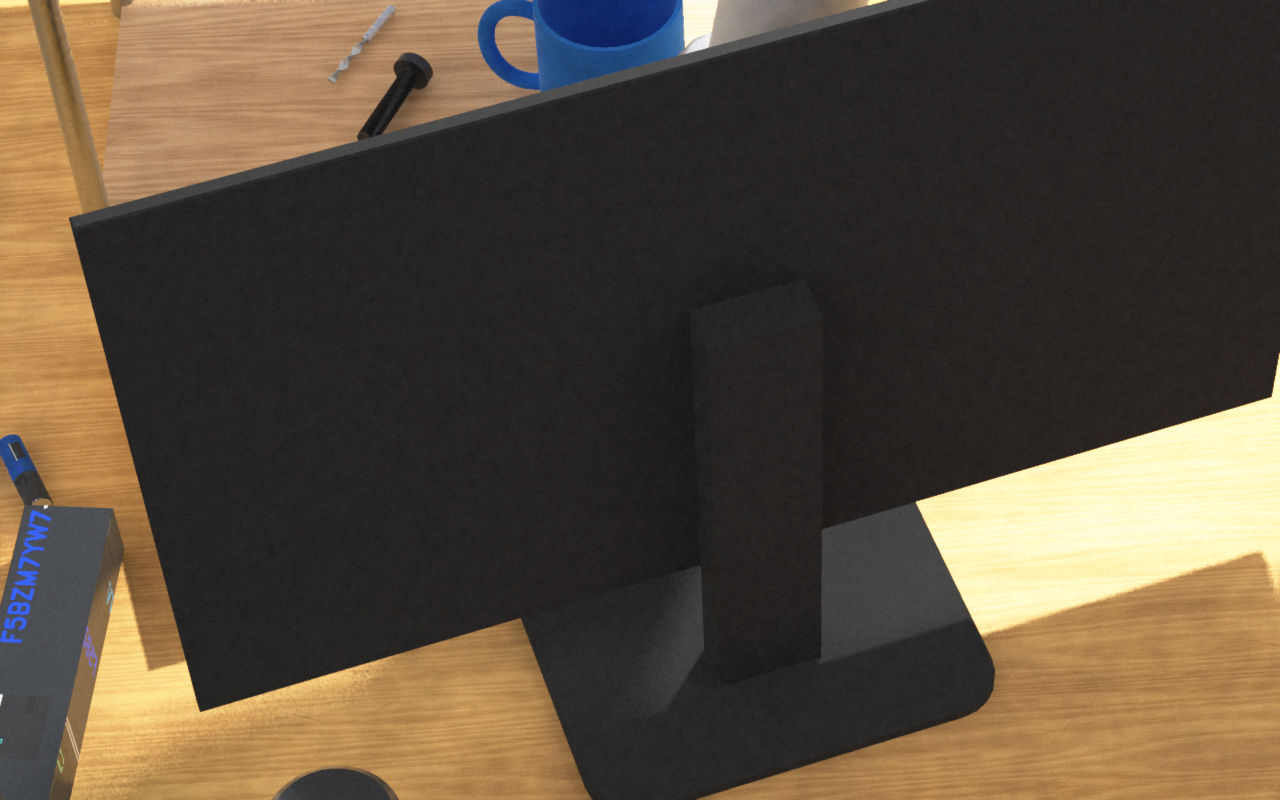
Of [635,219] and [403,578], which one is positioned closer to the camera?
[635,219]

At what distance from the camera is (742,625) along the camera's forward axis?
63.89 inches

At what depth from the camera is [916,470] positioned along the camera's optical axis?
5.308 ft

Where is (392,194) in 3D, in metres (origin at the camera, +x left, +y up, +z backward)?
(0.103, 0.085, -1.346)

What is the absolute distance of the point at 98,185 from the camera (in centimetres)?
185.2

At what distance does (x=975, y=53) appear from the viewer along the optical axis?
1.40 m

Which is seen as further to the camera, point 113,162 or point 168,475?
point 113,162

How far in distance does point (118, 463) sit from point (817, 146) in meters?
0.54

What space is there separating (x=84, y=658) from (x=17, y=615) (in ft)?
0.14

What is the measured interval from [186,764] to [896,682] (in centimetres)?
36.5

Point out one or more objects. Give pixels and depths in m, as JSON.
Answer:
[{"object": "bolt", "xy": [405, 81], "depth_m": 1.916}]

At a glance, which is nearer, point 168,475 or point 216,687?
point 168,475

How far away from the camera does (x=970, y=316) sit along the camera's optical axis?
5.043 feet

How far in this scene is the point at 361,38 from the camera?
77.24 inches

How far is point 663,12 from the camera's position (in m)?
1.88

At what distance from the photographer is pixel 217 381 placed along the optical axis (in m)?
1.40

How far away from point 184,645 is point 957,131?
1.434 feet

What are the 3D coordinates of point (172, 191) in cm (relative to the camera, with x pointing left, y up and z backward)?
(18.9, 8.4, -131.3)
